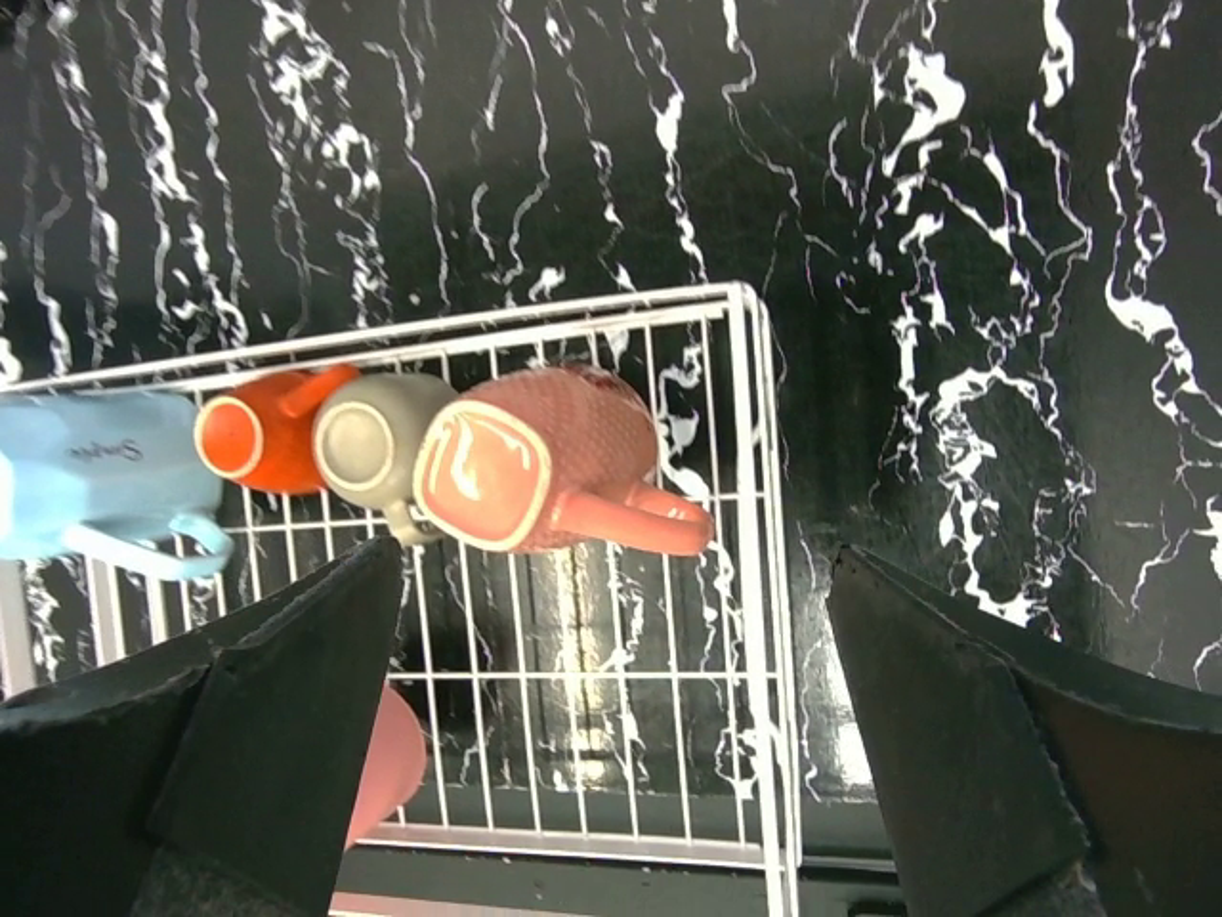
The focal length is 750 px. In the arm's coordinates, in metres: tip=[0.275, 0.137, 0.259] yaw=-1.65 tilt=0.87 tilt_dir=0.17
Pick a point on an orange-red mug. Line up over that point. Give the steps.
Orange-red mug: at (252, 430)
Going straight down, the gripper lands at: (753, 484)
Gap right in the picture ≈ -0.215 m
Gap up in the picture ≈ 0.031 m
Picture right, in the arm's axes = (cos(yaw), sin(yaw)) = (cos(-1.65), sin(-1.65)) = (-0.079, -0.997)
Picture up, in the arm's axes = (-sin(yaw), cos(yaw)) = (0.997, -0.079)
Move = gap right · picture right + gap up · picture up = -0.215 · (-0.079, -0.997) + 0.031 · (0.997, -0.079) = (0.048, 0.212) m
Goal = tip + move = (0.275, 0.137) + (0.048, 0.212) = (0.323, 0.349) m
Length of the move = √(0.048² + 0.212²) = 0.217 m
Lined up before moving (within 0.02 m)? 0.217 ≥ 0.02, so no
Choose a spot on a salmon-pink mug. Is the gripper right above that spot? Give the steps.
Salmon-pink mug: at (537, 463)
Going straight down, the gripper lands at: (753, 484)
Gap right in the picture ≈ -0.054 m
Gap up in the picture ≈ 0.017 m
Picture right, in the arm's axes = (cos(yaw), sin(yaw)) = (cos(-1.65), sin(-1.65)) = (-0.079, -0.997)
Picture up, in the arm's axes = (-sin(yaw), cos(yaw)) = (0.997, -0.079)
Move = gap right · picture right + gap up · picture up = -0.054 · (-0.079, -0.997) + 0.017 · (0.997, -0.079) = (0.021, 0.052) m
Goal = tip + move = (0.275, 0.137) + (0.021, 0.052) = (0.296, 0.189) m
Length of the move = √(0.021² + 0.052²) = 0.056 m
Lined up (within 0.02 m)? 0.056 ≥ 0.02, so no
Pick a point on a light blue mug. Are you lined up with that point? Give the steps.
Light blue mug: at (104, 476)
Going straight down, the gripper lands at: (753, 484)
Gap right in the picture ≈ -0.287 m
Gap up in the picture ≈ 0.010 m
Picture right, in the arm's axes = (cos(yaw), sin(yaw)) = (cos(-1.65), sin(-1.65)) = (-0.079, -0.997)
Picture up, in the arm's axes = (-sin(yaw), cos(yaw)) = (0.997, -0.079)
Move = gap right · picture right + gap up · picture up = -0.287 · (-0.079, -0.997) + 0.010 · (0.997, -0.079) = (0.033, 0.285) m
Goal = tip + move = (0.275, 0.137) + (0.033, 0.285) = (0.308, 0.422) m
Length of the move = √(0.033² + 0.285²) = 0.287 m
Lined up (within 0.02 m)? 0.287 ≥ 0.02, so no
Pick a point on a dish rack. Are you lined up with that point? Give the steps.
Dish rack: at (600, 688)
Going straight down, the gripper lands at: (753, 484)
Gap right in the picture ≈ -0.085 m
Gap up in the picture ≈ -0.114 m
Picture right, in the arm's axes = (cos(yaw), sin(yaw)) = (cos(-1.65), sin(-1.65)) = (-0.079, -0.997)
Picture up, in the arm's axes = (-sin(yaw), cos(yaw)) = (0.997, -0.079)
Move = gap right · picture right + gap up · picture up = -0.085 · (-0.079, -0.997) + (-0.114) · (0.997, -0.079) = (-0.107, 0.094) m
Goal = tip + move = (0.275, 0.137) + (-0.107, 0.094) = (0.168, 0.231) m
Length of the move = √((-0.107)² + 0.094²) = 0.142 m
Lined up (within 0.02 m)? 0.142 ≥ 0.02, so no
